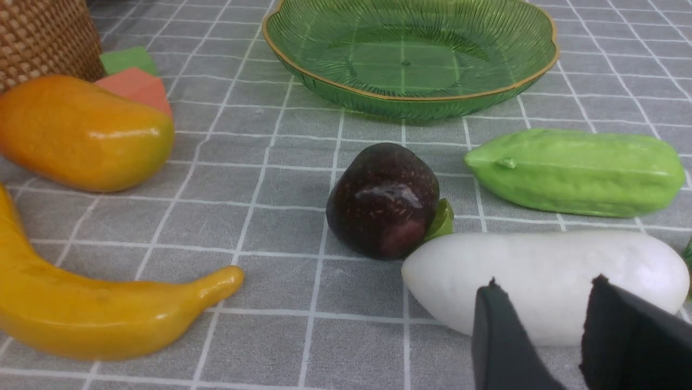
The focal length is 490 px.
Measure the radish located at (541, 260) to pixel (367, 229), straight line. Approx. 82 millimeters.
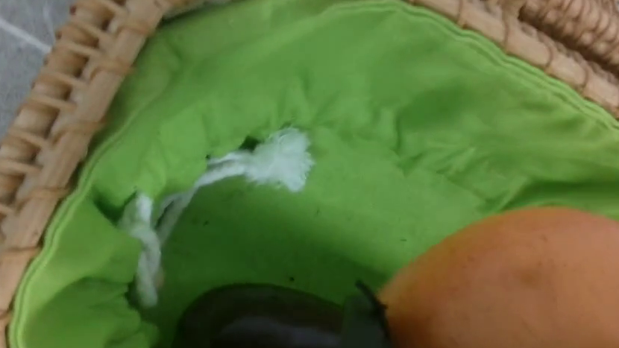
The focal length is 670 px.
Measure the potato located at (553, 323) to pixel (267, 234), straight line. Approx. 173 millimeters.
